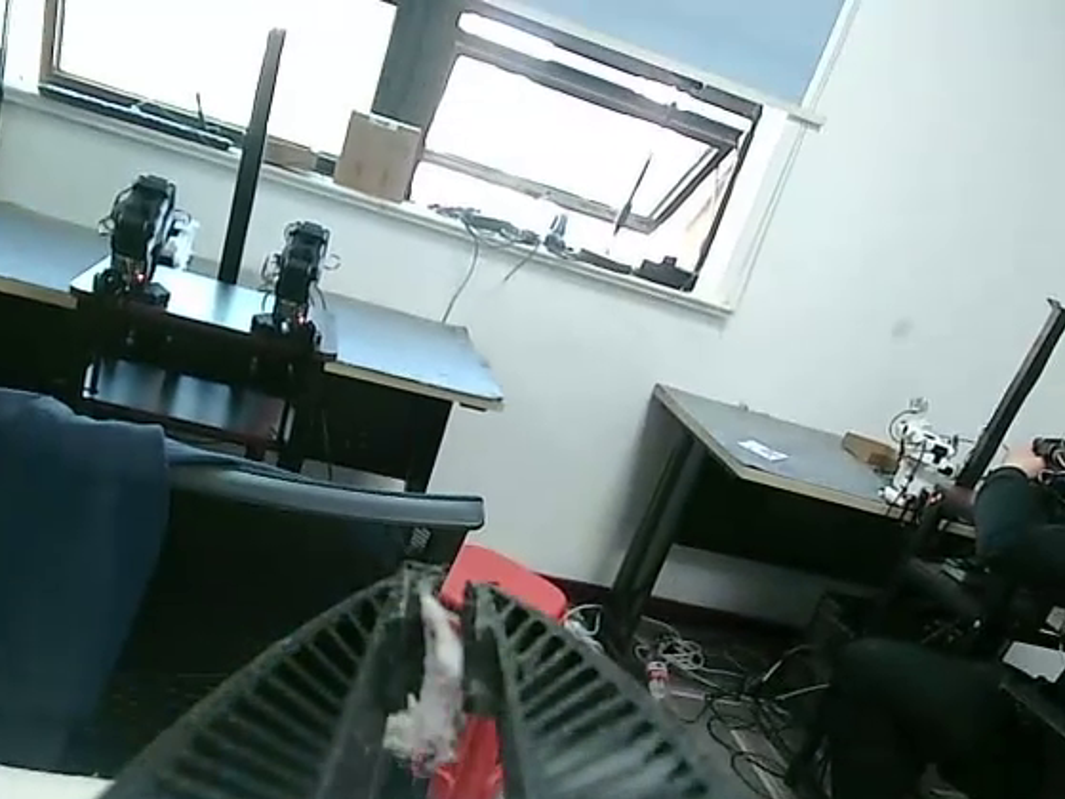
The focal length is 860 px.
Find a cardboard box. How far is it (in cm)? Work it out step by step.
Pixel: (378, 161)
Edges: (368, 192), (389, 121)
Apparent span = √((389 - 368)² + (192 - 121)²) = 74 px
Actual span ≈ 16.3 cm
Distance = focal length × actual span / apparent span = 860 × 16.3 / 74 = 189.4 cm
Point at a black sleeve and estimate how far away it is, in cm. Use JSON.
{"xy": [1029, 548], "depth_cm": 141.6}
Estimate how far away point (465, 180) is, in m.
2.10
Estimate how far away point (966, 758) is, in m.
1.46
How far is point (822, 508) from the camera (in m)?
2.19
